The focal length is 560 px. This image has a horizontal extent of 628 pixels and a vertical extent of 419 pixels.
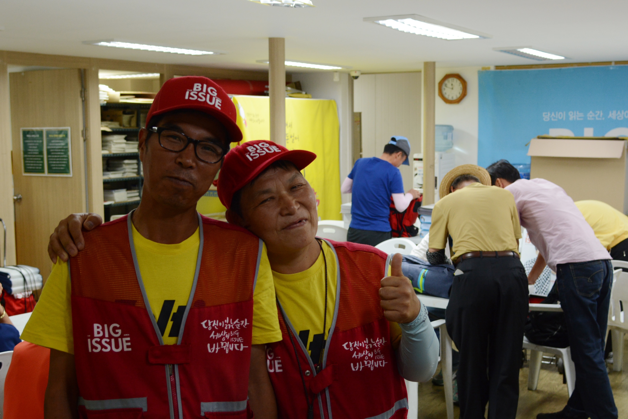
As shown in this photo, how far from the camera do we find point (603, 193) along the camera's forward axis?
6113 mm

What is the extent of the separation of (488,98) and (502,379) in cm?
484

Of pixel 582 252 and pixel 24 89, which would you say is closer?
pixel 582 252

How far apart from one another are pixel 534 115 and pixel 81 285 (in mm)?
6709

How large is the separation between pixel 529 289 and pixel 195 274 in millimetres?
3144

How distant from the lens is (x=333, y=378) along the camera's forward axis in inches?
53.3

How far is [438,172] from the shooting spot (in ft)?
23.4

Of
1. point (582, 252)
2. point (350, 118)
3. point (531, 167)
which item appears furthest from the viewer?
point (350, 118)

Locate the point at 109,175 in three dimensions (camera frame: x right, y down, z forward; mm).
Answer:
(-2331, -387, 6430)

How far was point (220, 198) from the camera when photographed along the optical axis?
1.55 metres

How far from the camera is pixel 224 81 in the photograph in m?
6.70

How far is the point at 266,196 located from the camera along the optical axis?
4.47 ft

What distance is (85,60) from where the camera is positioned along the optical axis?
579 centimetres

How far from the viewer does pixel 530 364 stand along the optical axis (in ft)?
12.8

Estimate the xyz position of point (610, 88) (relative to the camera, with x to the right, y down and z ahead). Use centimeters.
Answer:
(342, -139, 649)

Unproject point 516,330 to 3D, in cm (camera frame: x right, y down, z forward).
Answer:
(108, 65, 302)

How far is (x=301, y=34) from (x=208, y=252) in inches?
127

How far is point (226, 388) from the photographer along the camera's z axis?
1207 mm

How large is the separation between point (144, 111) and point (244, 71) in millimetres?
1373

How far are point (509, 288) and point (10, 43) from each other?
4.32 meters

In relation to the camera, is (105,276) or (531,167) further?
(531,167)

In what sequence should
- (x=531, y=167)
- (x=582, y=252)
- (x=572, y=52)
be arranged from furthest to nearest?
1. (x=531, y=167)
2. (x=572, y=52)
3. (x=582, y=252)

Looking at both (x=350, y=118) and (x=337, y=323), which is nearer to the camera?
(x=337, y=323)
